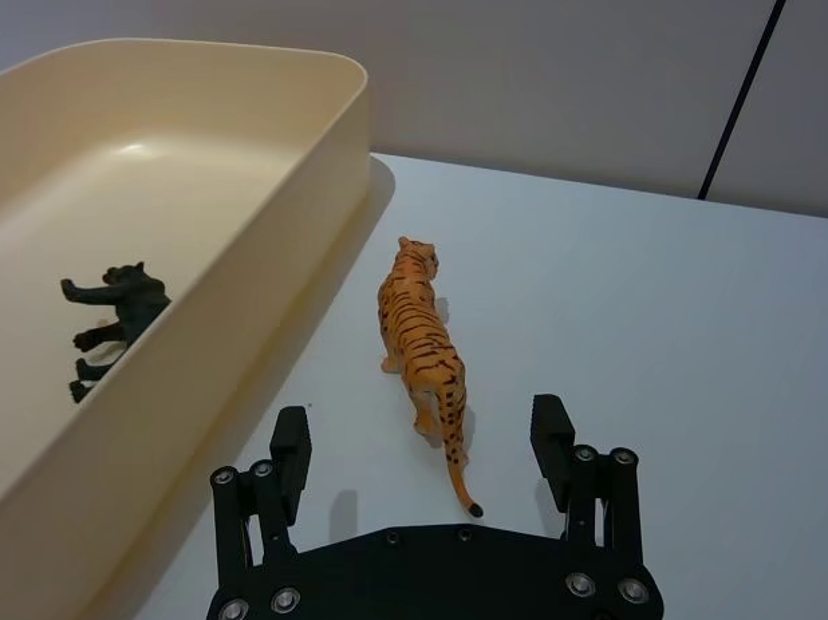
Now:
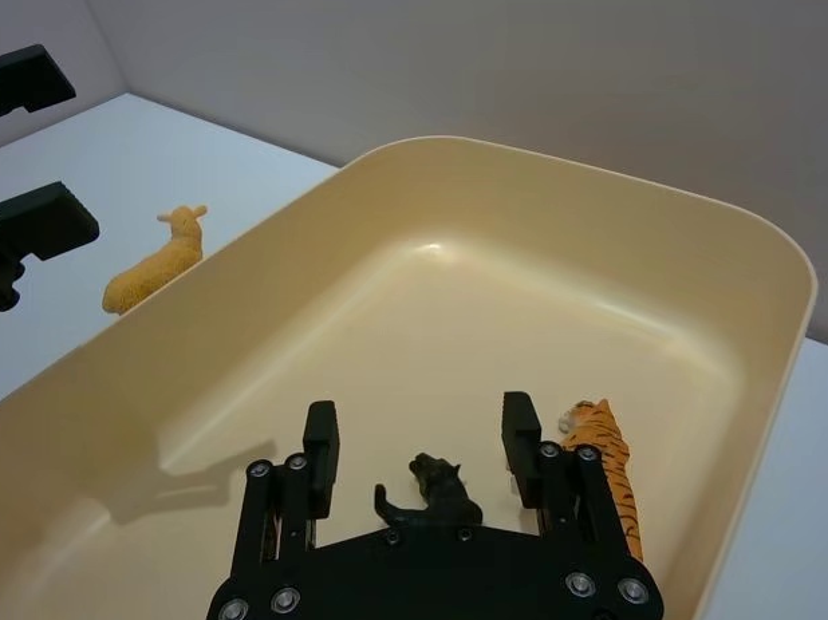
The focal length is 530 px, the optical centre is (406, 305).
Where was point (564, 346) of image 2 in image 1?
[245, 193]
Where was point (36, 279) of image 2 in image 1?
out of view
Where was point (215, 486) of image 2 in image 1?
out of view
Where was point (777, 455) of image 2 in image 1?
[393, 226]
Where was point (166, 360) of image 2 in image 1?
out of view
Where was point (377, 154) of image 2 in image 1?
[50, 58]
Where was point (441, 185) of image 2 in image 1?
[126, 87]
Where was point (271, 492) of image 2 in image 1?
on the gripper
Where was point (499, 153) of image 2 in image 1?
[162, 47]
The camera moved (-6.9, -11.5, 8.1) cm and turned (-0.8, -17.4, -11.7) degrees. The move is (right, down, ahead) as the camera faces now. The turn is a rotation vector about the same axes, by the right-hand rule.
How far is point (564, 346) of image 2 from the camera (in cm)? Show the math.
Same point in image 1: (245, 193)
Lens distortion: small
With the camera's turn undone = (245, 193) rotated by (0.8, 17.4, 11.7) degrees = (435, 176)
Shift in y = 176 - 346 = -170 px
Pixels from centre = 176 - 305 = -129 px
Depth = (focal length · move down - pixels from centre · move ahead) / shift = (530 · (-11.5) - (-129) · 8.1) / (-170) = (-6095 - (-1044.9)) / (-170) = -5050.1 / (-170) = 29.7 cm
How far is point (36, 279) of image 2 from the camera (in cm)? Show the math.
Same point in image 1: out of view, so can't triangulate
Depth by eye ≈ 41.9 cm
